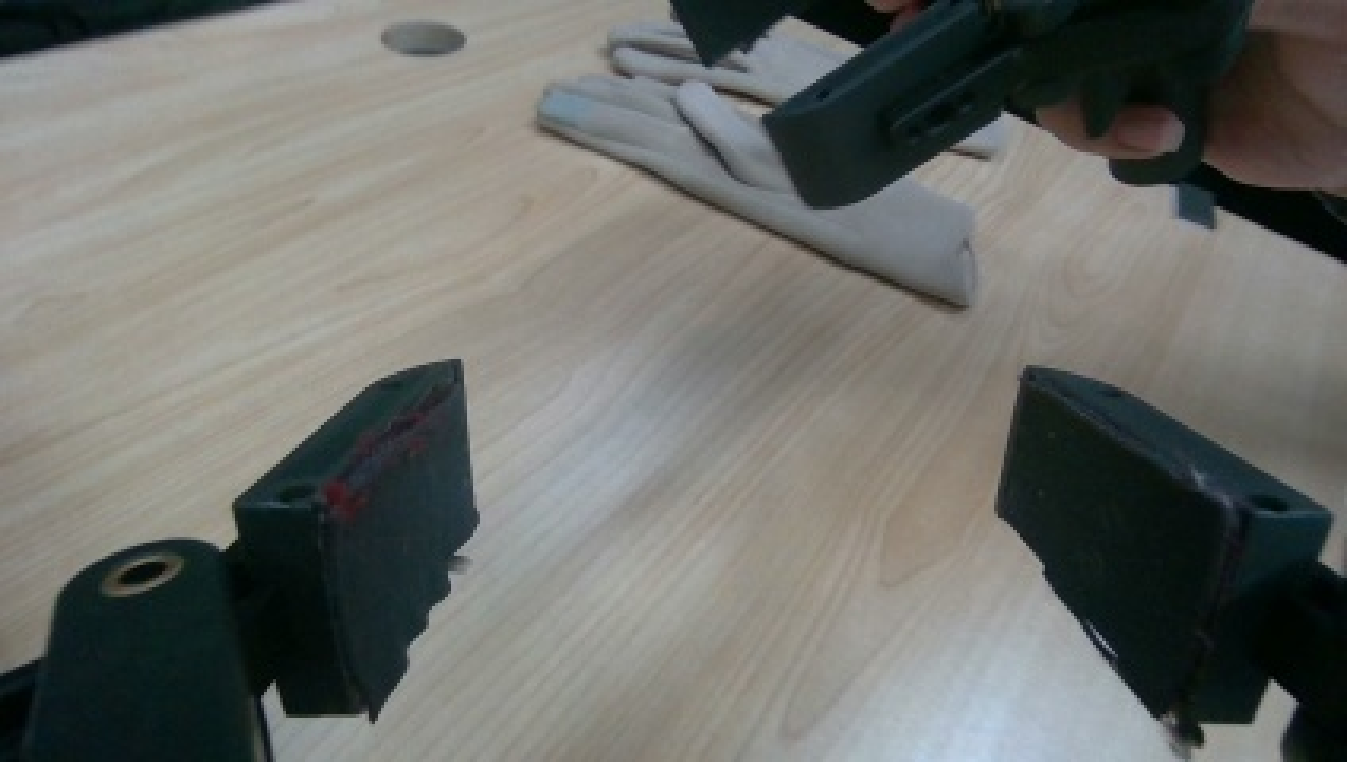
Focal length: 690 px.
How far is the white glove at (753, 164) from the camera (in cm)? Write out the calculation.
Real span ≈ 22.8 cm
Opposite edges: (574, 83), (972, 265)
Apparent span = √((972 − 574)² + (265 − 83)²) = 438 px
Depth = focal length × real span / apparent span = 690 × 22.8 / 438 = 35.9 cm
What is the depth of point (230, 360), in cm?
24.0
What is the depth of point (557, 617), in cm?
19.6
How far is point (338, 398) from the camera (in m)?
0.236
